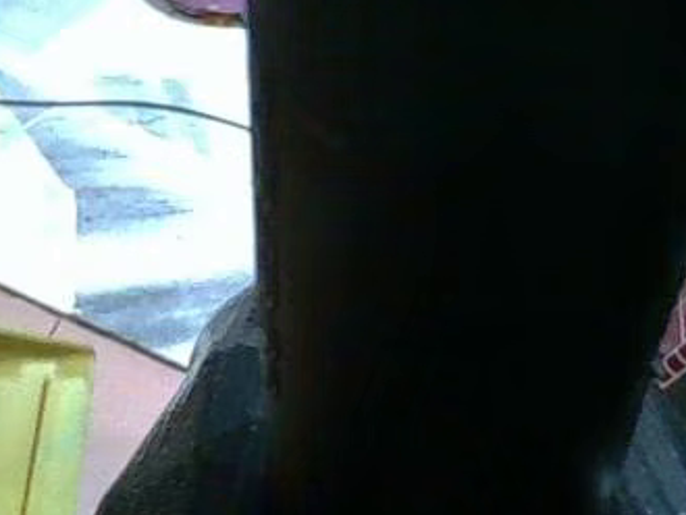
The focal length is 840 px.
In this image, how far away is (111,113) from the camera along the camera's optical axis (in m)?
1.126

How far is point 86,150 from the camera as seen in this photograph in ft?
3.507

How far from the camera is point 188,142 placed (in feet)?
3.747

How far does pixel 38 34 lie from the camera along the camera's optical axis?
46.09 inches

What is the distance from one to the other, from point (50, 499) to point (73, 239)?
0.452 meters

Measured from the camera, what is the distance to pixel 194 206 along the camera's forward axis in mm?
1074

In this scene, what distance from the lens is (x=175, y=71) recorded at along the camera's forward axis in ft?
4.011

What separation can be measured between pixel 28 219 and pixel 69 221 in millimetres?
47

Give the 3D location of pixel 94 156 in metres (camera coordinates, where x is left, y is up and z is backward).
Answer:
(0.317, 0.129, -1.068)

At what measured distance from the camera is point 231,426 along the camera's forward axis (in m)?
0.064

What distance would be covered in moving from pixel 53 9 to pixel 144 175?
0.336 meters

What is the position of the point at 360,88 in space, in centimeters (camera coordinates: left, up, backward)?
(-0.1, 1.1, -5.4)

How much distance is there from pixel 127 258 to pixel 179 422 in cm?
95.2

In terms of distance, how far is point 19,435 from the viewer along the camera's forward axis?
0.598m

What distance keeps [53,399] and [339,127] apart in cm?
61.1

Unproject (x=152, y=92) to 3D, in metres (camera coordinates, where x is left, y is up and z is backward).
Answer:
(0.268, 0.234, -1.181)

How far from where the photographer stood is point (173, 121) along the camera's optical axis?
115.6cm
